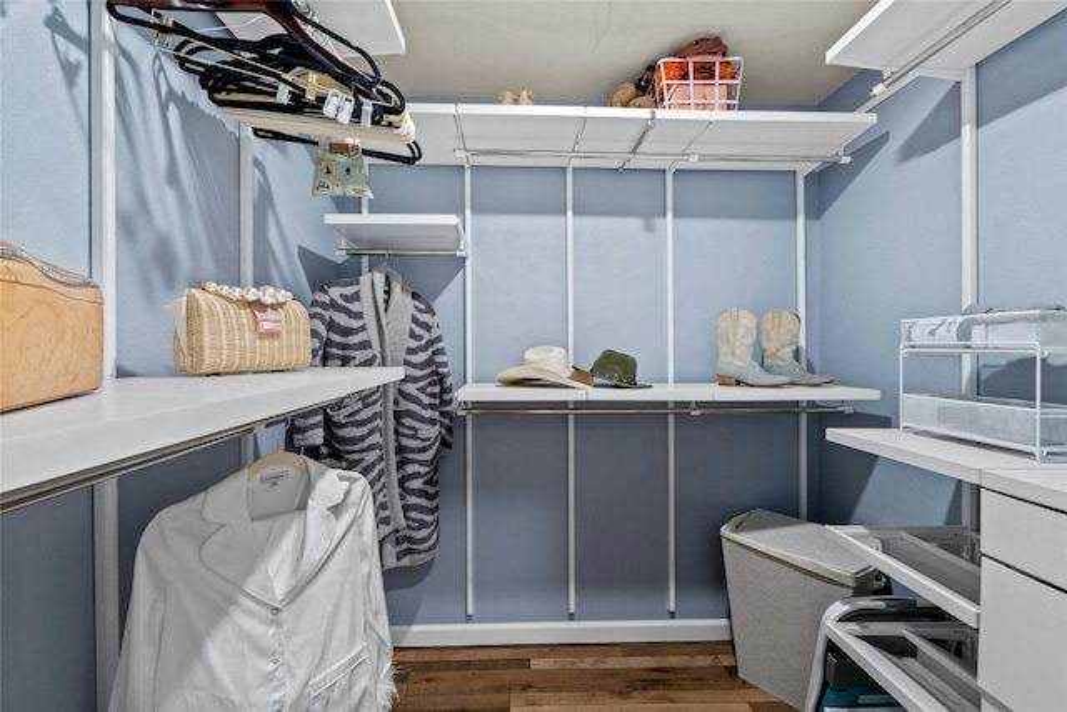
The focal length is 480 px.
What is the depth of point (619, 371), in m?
1.86
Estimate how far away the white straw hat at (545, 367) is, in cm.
181.6
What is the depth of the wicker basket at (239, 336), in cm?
85.5
